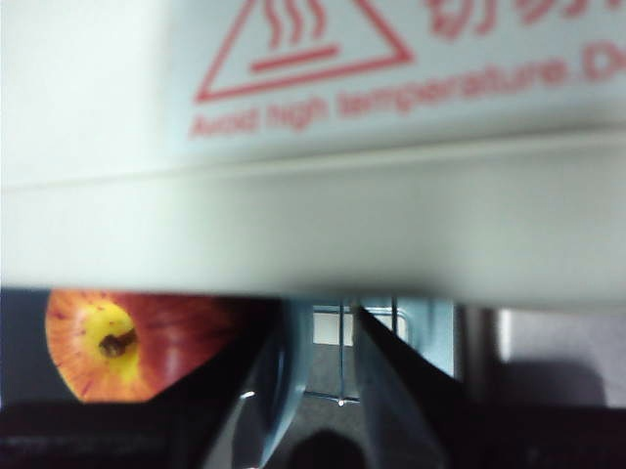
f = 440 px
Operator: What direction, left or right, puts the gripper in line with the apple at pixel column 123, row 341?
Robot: left
